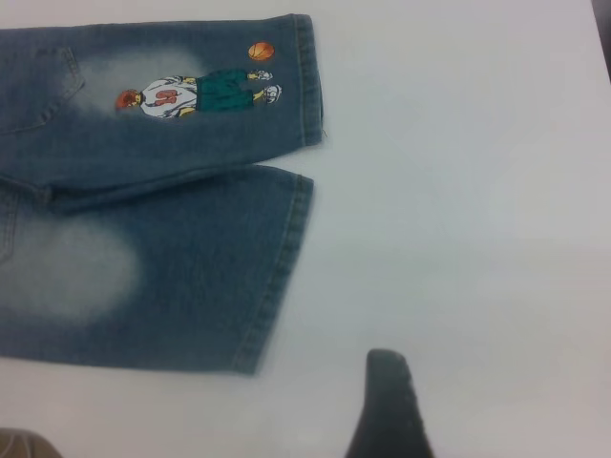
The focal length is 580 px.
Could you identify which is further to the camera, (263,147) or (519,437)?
(263,147)

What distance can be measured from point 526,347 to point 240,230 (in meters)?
0.25

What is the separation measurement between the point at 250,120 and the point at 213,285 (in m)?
0.19

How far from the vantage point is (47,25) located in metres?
0.69

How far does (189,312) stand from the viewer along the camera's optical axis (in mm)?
463

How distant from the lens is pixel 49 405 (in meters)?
0.43

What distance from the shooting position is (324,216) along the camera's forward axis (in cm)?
50.2

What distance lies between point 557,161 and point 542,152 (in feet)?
0.05

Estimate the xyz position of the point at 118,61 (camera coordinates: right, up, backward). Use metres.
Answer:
(-0.199, 0.190, -0.644)

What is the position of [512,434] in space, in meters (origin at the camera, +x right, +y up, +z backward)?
(0.141, -0.134, -0.390)

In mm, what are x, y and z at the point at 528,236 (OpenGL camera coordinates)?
(184, -2, -472)

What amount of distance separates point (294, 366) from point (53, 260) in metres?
0.23

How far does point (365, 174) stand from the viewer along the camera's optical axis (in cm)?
52.3

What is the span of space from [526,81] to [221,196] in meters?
0.31

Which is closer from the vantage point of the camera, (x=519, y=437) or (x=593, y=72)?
(x=519, y=437)

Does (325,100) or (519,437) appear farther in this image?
(325,100)

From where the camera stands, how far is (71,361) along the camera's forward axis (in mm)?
451

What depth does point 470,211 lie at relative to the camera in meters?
0.49

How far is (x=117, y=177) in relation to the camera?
548 mm

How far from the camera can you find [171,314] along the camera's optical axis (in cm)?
46.4

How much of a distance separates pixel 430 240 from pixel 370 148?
113 millimetres
